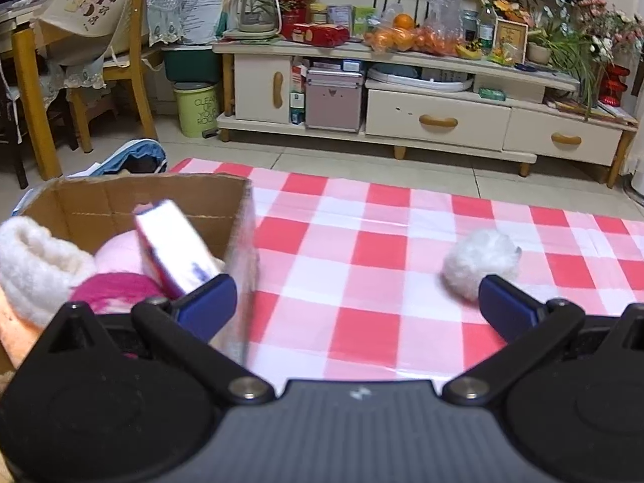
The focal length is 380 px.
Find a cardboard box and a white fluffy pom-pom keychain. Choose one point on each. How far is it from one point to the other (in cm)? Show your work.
Cardboard box: pixel (81, 211), depth ≈ 26.7 cm
White fluffy pom-pom keychain: pixel (482, 254), depth ≈ 28.8 cm
Gap across the image ≈ 34.9 cm
Depth gap = 28.8 - 26.7 = 2.1 cm
Straight-line distance = sqrt(gap across the image^2 + depth gap^2) = sqrt(34.9^2 + 2.1^2) = 35.0 cm
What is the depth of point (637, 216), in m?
1.131
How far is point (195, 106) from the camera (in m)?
1.384
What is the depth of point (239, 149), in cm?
136.6
